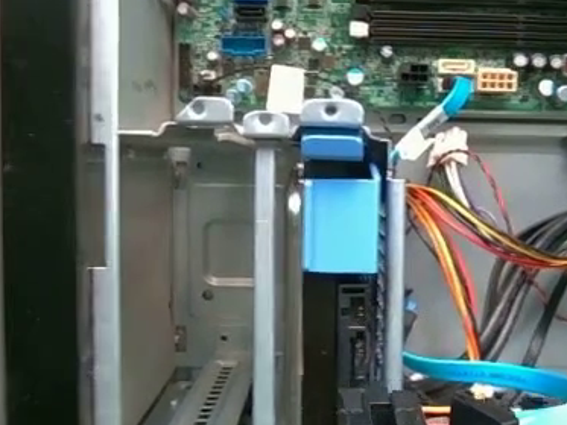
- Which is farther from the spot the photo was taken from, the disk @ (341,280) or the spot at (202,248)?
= spot at (202,248)
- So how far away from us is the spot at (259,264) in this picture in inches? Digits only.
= 7
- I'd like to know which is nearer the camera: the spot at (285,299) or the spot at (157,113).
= spot at (285,299)
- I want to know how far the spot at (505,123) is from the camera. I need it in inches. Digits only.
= 12
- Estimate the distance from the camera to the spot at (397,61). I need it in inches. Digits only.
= 12
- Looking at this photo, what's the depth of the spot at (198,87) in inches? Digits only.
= 12
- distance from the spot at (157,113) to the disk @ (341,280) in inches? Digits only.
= 6
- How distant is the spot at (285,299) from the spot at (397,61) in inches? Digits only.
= 7
